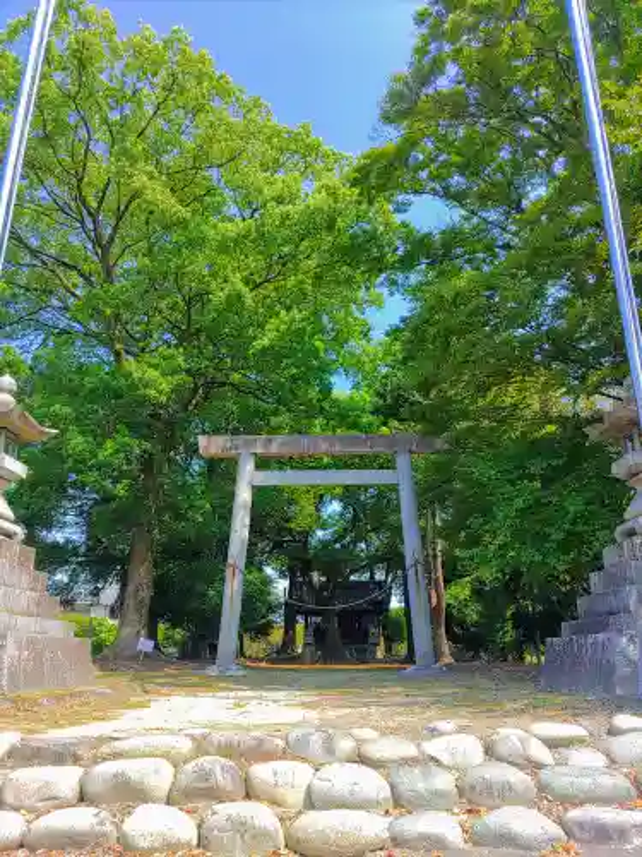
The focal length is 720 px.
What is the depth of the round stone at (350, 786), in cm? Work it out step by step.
Edges: (308, 787), (390, 789)
True span ~ 39.5 cm
Apparent span = sqrt((390 - 308)**2 + (789 - 787)**2) = 82 px
Distance = focal length * true span / apparent span = 720 * 39.5 / 82 = 346.8 cm
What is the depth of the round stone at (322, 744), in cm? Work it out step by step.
Edges: (286, 745), (357, 749)
True span ~ 37.5 cm
Apparent span = sqrt((357 - 286)**2 + (749 - 745)**2) = 71 px
Distance = focal length * true span / apparent span = 720 * 37.5 / 71 = 380.3 cm
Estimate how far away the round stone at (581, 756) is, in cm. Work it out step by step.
Edges: (555, 756), (606, 757)
True span ~ 27.2 cm
Apparent span = sqrt((606 - 555)**2 + (757 - 756)**2) = 51 px
Distance = focal length * true span / apparent span = 720 * 27.2 / 51 = 384.0 cm
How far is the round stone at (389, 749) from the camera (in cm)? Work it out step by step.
Edges: (359, 754), (418, 748)
True span ~ 30.6 cm
Apparent span = sqrt((418 - 359)**2 + (754 - 748)**2) = 59 px
Distance = focal length * true span / apparent span = 720 * 30.6 / 59 = 373.4 cm
